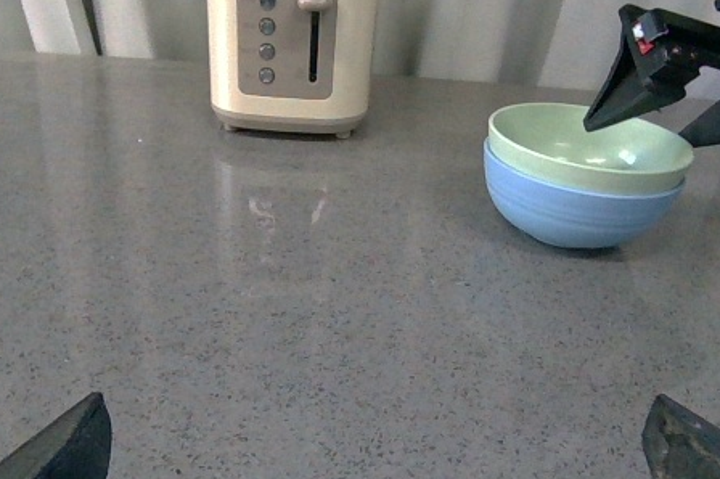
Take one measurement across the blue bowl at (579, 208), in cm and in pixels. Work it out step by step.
Real span ≈ 11.0 cm
Edge pixels: (488, 186), (656, 222)
Span in pixels = √((656 − 488)² + (222 − 186)²) = 172 px
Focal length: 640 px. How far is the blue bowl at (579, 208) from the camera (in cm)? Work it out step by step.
Depth = focal length × real span ÷ span in pixels = 640 × 11.0 ÷ 172 = 40.9 cm
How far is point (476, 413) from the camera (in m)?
0.310
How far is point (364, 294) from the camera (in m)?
0.392
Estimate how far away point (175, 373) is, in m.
0.327
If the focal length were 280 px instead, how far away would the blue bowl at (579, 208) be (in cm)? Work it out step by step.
Depth = focal length × real span ÷ span in pixels = 280 × 11.0 ÷ 172 = 17.9 cm
